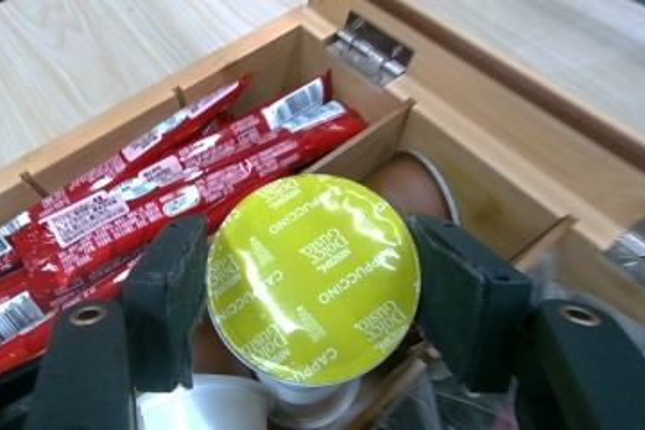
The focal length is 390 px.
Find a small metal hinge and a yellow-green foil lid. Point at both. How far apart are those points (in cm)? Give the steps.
Small metal hinge: pixel (368, 49), depth ~ 17.3 cm
Yellow-green foil lid: pixel (312, 269), depth ~ 8.4 cm
Difference in the image plane ~ 9.2 cm
Depth difference = 17.3 - 8.4 = 8.9 cm
Total distance = sqrt(difference in the image plane**2 + depth difference**2) = sqrt(9.2**2 + 8.9**2) = 12.8 cm
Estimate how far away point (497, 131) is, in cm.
14.5
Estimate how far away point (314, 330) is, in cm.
8.0
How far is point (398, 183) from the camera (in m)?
0.159
